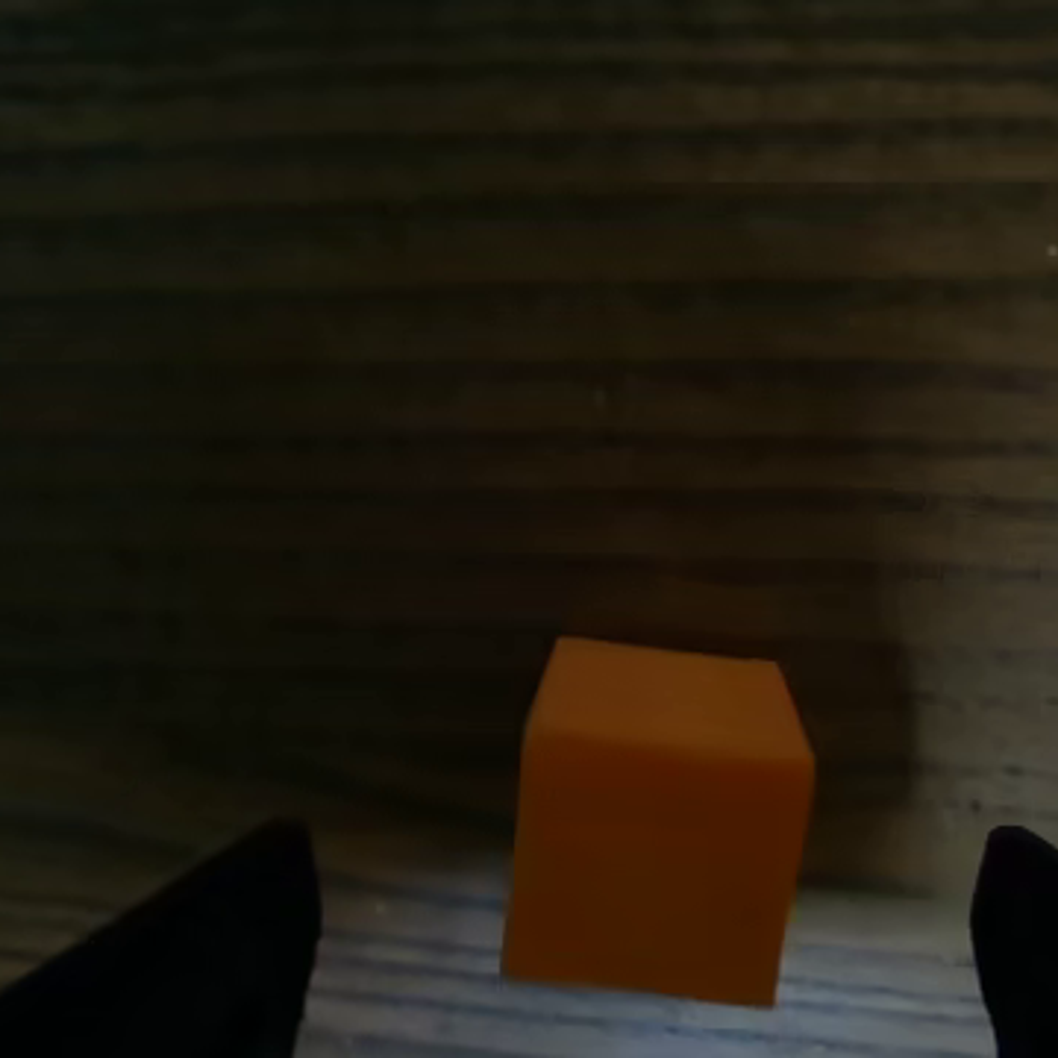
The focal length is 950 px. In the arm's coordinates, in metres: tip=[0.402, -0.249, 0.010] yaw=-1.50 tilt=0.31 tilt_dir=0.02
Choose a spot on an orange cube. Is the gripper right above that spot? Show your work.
Orange cube: pixel (656, 824)
Spot straight below the gripper: (638, 881)
Gap right in the picture ~ 0.002 m
Gap up in the picture ~ 0.011 m
Picture right, in the arm's axes = (cos(yaw), sin(yaw)) = (cos(-1.50), sin(-1.50)) = (0.071, -0.997)
Picture up, in the arm's axes = (-sin(yaw), cos(yaw)) = (0.997, 0.071)
Move = gap right * picture right + gap up * picture up = 0.002 * (0.071, -0.997) + 0.011 * (0.997, 0.071) = (0.011, -0.001) m
New position = tip + move = (0.402, -0.249) + (0.011, -0.001) = (0.413, -0.250) m
Distance to move = sqrt(0.011**2 + (-0.001)**2) = 0.011 m
Lined up (within 0.02 m)? 0.011 < 0.02, so yes
